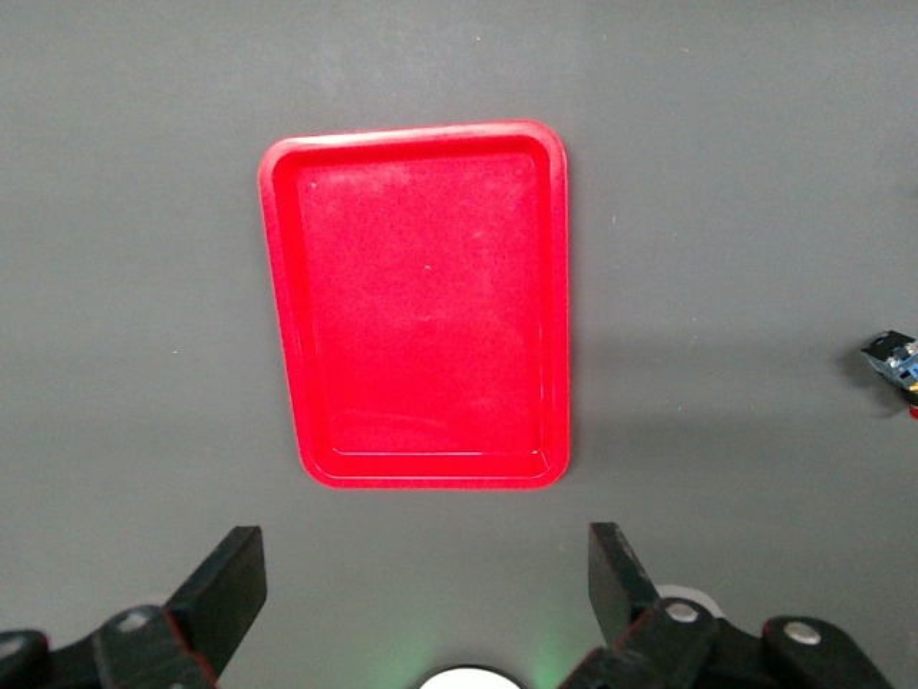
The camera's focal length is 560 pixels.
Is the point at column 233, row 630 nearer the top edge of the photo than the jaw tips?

no

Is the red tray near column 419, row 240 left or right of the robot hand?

left

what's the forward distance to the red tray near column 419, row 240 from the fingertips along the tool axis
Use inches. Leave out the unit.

14.0

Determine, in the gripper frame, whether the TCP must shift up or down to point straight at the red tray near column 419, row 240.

up

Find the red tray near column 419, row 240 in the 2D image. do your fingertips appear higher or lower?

lower

